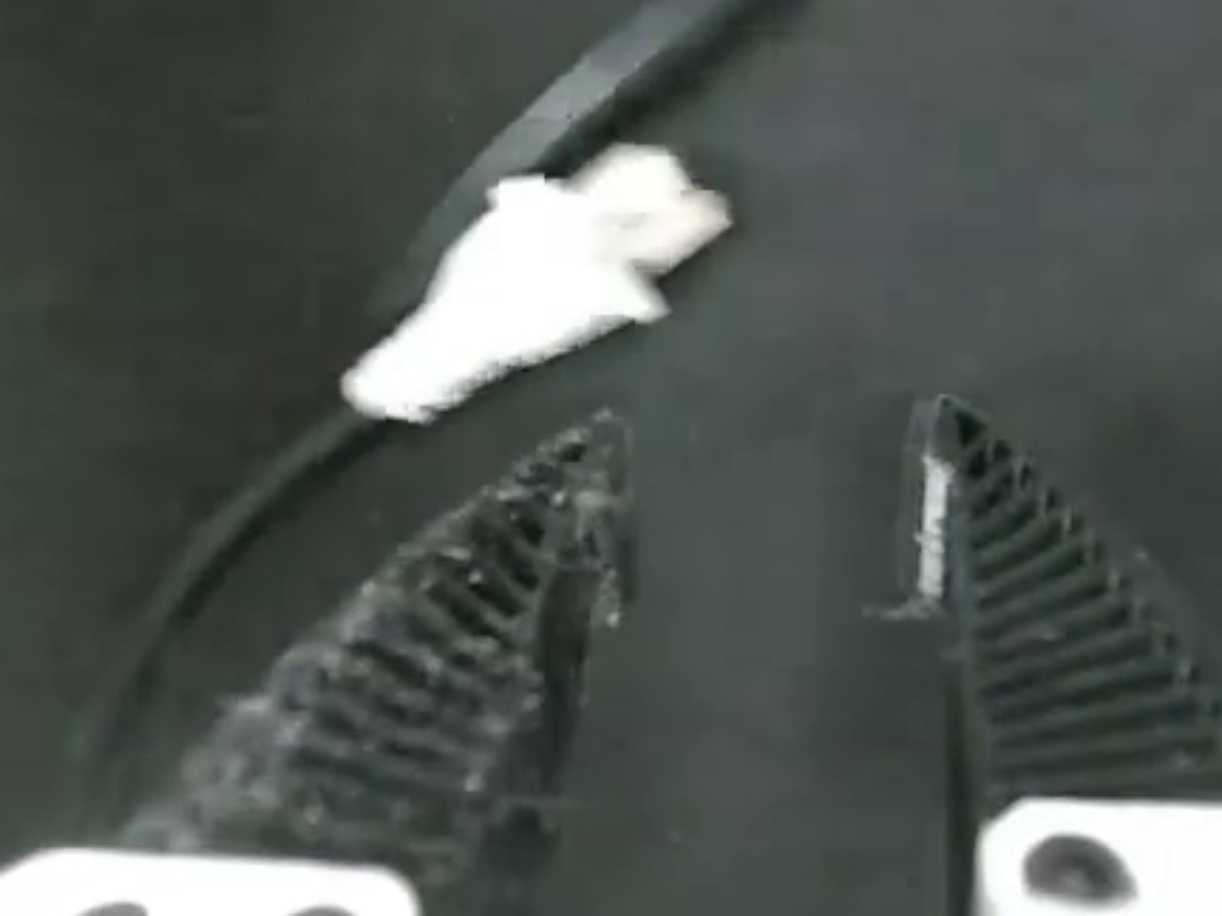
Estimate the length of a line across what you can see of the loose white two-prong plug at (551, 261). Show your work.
Real size ≈ 4.9 cm
Edge pixels: (392, 332), (714, 190)
Size in the image = √((714 - 392)² + (332 - 190)²) = 352 px
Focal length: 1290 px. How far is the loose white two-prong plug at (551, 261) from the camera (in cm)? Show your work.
Depth = focal length · real size / size in the image = 1290 · 4.9 / 352 = 18.0 cm
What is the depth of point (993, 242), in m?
0.18
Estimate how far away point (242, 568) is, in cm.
18.3
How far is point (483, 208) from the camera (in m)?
0.18
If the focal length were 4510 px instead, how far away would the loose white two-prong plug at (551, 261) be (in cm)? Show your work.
Depth = focal length · real size / size in the image = 4510 · 4.9 / 352 = 62.8 cm
